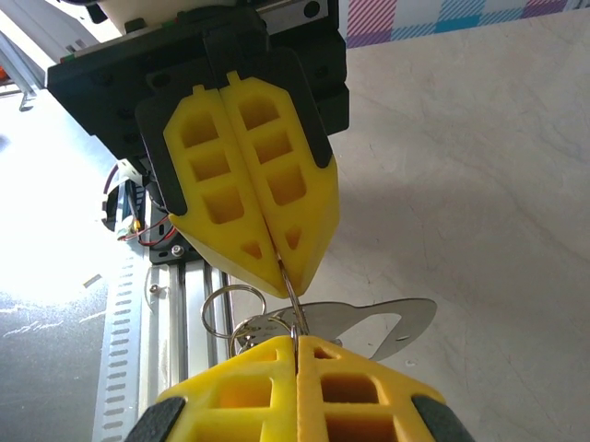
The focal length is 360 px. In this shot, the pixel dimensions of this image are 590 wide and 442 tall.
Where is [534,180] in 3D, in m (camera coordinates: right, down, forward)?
(0.304, -0.052, 0.448)

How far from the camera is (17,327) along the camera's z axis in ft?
1.271

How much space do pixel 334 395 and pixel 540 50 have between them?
72.7 cm

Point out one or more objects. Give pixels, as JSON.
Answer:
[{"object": "flat cut-out metal tag", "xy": [383, 324]}, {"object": "keyring", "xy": [290, 288]}, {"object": "smaller ring", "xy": [229, 307]}]

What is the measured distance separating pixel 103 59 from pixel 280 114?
0.059 m

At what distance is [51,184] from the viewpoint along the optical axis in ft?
1.634

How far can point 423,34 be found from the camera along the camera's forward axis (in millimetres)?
696

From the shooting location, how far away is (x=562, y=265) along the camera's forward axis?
0.385 meters

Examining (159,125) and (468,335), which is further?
(468,335)

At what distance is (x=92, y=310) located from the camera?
39.4cm

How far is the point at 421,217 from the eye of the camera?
43.0 cm

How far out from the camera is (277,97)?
0.108 metres

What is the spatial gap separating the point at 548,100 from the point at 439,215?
10.92 inches

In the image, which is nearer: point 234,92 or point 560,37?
point 234,92

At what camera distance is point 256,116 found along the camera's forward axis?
0.112 meters

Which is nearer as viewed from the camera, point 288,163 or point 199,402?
point 199,402

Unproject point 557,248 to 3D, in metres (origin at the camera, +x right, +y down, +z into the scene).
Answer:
(0.295, 0.029, 0.397)

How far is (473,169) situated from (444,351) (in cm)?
24.0
